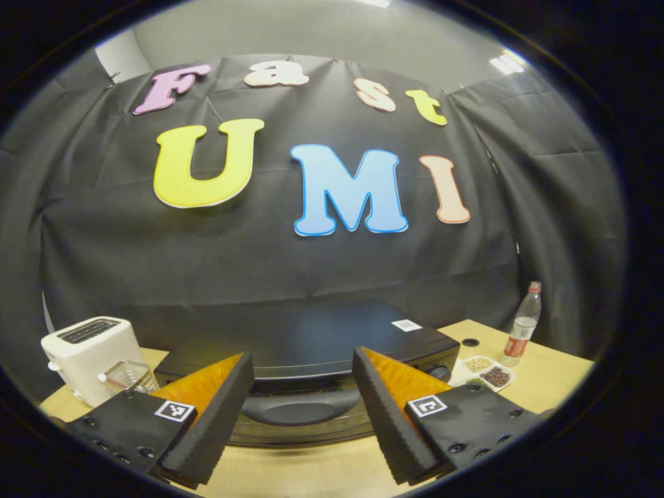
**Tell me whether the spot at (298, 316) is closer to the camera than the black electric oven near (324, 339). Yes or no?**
no

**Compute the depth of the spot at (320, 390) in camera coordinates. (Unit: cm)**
17.3 centimeters

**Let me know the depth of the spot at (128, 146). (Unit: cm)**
41.5 centimeters

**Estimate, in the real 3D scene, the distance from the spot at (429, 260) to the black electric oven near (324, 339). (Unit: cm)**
54.1 centimeters

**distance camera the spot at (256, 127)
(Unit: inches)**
22.1 inches

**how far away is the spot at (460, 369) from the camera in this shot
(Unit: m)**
0.365 meters

